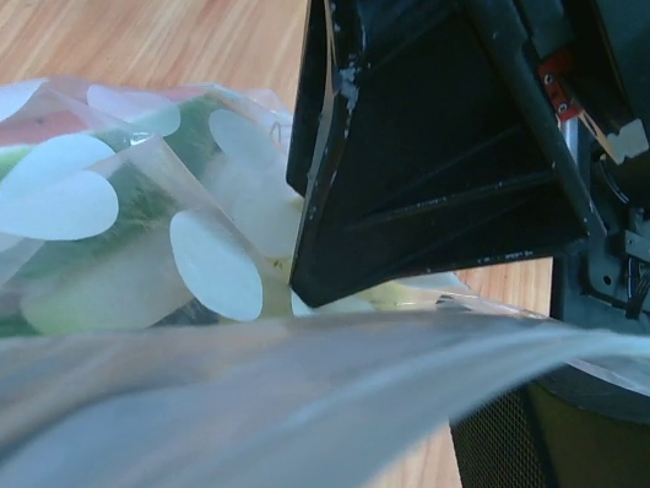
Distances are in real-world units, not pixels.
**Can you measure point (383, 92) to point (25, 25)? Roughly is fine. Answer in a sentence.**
It's about 25 centimeters.

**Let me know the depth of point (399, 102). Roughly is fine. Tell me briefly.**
9 centimeters or so.

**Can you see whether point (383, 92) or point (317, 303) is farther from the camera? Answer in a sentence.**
Point (317, 303) is the farther one.

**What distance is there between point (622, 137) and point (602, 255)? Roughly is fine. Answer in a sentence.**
That's roughly 25 centimeters.

